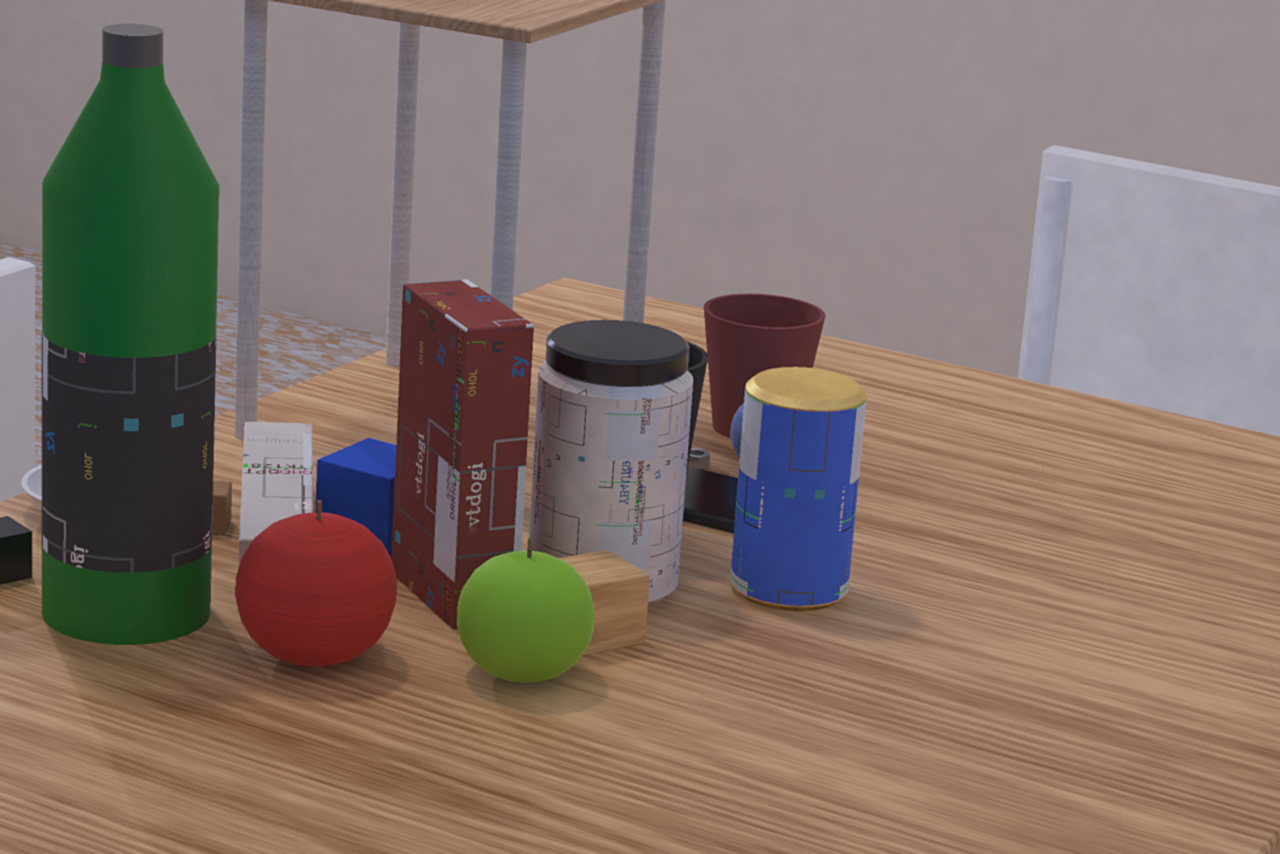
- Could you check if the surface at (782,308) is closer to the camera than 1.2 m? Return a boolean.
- False
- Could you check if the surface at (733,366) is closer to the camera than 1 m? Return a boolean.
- False
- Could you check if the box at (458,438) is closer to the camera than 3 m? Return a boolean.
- True
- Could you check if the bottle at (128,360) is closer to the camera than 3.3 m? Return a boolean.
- True
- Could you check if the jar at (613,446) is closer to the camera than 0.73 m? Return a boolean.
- False
